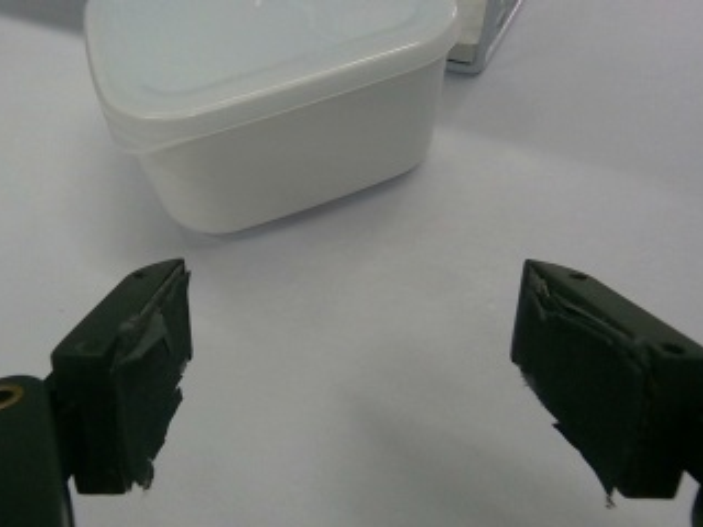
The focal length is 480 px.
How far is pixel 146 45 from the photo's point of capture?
6.03 inches

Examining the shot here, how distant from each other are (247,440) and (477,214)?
0.397 ft

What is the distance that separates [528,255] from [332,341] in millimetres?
79

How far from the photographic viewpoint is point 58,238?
0.19 meters

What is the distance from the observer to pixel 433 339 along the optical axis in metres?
0.16

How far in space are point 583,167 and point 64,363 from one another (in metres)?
0.21

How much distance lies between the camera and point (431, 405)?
0.15 meters

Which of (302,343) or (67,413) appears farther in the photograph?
(302,343)

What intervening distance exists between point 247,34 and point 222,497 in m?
0.14

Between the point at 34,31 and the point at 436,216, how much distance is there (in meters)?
0.29

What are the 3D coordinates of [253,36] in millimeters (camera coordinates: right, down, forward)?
(-32, -74, 154)

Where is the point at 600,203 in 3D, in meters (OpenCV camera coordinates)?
(0.098, -0.024, 0.196)

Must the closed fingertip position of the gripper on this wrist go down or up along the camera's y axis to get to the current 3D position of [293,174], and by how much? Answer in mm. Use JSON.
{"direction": "up", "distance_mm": 39}

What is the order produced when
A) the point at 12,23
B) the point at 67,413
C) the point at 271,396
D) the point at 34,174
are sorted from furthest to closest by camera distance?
1. the point at 12,23
2. the point at 34,174
3. the point at 271,396
4. the point at 67,413

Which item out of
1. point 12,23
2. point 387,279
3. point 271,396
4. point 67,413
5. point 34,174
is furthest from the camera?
point 12,23

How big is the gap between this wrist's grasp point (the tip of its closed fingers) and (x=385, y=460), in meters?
0.06

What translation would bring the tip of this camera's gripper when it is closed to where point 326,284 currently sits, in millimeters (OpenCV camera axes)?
(-9, 1, 63)

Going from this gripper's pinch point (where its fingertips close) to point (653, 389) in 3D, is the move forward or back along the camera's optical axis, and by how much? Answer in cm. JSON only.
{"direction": "back", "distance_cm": 4.5}

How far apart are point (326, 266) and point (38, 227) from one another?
12.9 cm

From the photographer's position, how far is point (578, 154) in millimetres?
212

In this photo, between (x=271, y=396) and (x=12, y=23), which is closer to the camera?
(x=271, y=396)

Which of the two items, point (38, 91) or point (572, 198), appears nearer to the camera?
point (572, 198)

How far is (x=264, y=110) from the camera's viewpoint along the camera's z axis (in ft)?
0.47

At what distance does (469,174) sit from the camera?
206 millimetres

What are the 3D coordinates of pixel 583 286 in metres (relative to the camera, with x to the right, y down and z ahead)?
(0.040, 0.004, 0.086)

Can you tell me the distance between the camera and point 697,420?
69 mm

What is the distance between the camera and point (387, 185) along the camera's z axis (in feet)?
0.67
